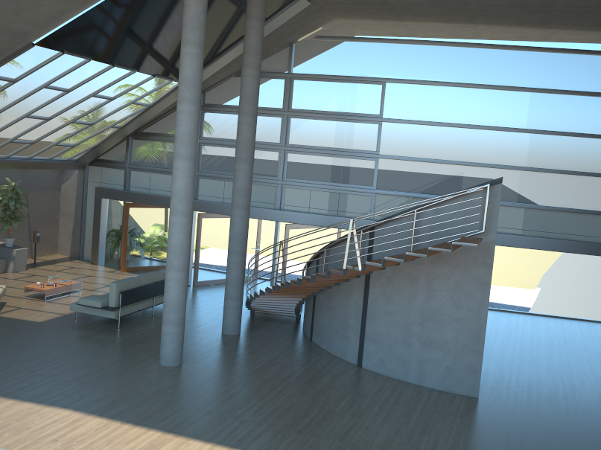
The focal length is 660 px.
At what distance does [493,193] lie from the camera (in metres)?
10.5

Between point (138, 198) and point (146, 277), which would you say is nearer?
point (146, 277)

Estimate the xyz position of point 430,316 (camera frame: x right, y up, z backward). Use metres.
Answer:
(2.18, -1.53, -11.01)

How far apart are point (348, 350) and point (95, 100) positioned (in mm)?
8276

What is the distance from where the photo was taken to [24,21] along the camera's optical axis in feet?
35.7

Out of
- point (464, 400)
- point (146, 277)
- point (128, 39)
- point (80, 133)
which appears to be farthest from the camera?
point (80, 133)

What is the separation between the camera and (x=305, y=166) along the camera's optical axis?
1681 cm

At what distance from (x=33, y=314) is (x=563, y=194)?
12.1m

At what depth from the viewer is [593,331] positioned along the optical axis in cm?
1619

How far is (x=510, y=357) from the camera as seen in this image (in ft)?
43.7

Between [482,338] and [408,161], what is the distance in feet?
21.0

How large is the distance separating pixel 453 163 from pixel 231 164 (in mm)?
5790

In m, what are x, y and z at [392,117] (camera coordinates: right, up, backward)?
(2.25, 2.65, -16.08)

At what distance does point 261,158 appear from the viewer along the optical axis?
17.2m

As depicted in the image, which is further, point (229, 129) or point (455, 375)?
point (229, 129)

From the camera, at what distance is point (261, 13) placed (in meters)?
12.8

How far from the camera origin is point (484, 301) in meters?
10.6

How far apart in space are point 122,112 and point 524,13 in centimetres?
989

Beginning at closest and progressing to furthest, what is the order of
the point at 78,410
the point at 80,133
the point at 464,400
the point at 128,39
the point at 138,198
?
the point at 78,410
the point at 464,400
the point at 128,39
the point at 80,133
the point at 138,198

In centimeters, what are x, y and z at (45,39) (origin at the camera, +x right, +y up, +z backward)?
(-444, 325, -1162)

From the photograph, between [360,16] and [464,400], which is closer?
[464,400]

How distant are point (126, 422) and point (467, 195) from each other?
613 cm

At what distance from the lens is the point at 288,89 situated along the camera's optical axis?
16755 mm
